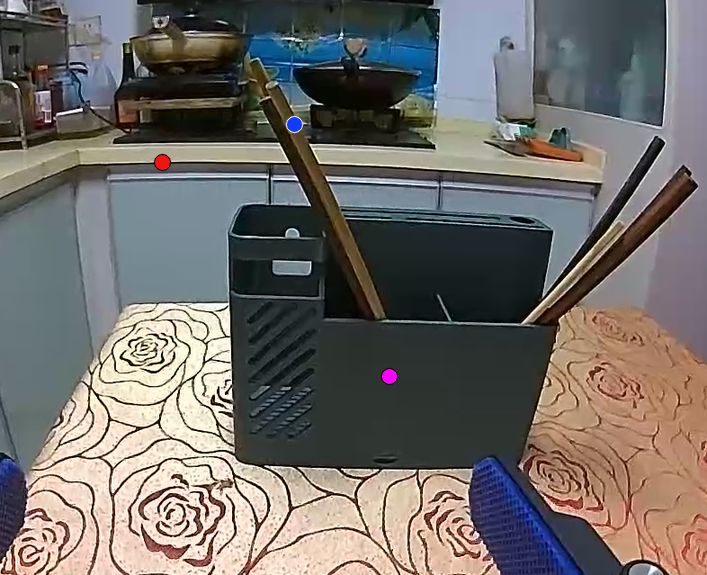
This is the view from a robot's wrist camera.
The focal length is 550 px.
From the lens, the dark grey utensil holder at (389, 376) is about 34.5 cm away.
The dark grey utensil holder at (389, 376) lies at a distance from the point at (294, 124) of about 17.0 cm.
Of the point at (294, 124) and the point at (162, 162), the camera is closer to the point at (294, 124).
